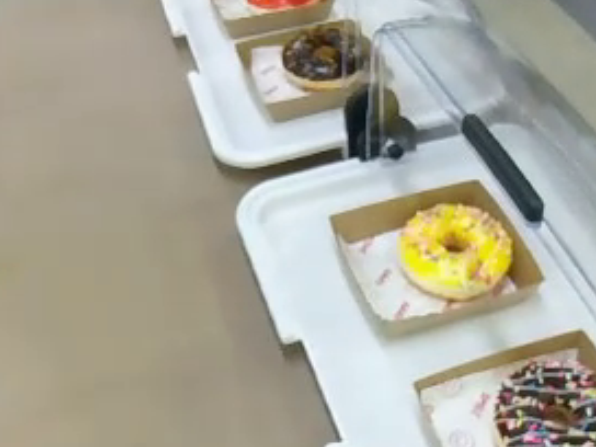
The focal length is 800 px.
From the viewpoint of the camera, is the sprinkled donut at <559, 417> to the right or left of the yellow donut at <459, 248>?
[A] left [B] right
[B]
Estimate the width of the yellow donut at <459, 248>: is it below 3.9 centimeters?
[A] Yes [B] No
[B]
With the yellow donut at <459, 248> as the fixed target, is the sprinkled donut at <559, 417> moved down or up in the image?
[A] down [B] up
[B]
